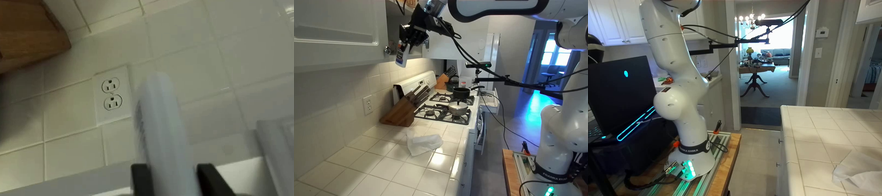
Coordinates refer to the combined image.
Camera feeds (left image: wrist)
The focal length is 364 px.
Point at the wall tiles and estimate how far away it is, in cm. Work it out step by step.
Position in the image: (69, 111)
Edge pixels: (44, 117), (94, 102)
Apparent size = sqrt((94 - 44)^2 + (117 - 102)^2) = 52 px
Real size ≈ 9.8 cm
Depth = focal length * real size / apparent size = 364 * 9.8 / 52 = 68.6 cm
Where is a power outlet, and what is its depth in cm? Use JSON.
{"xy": [112, 94], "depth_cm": 65.6}
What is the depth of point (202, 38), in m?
0.655
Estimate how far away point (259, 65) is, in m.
0.597
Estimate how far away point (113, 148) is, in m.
0.609
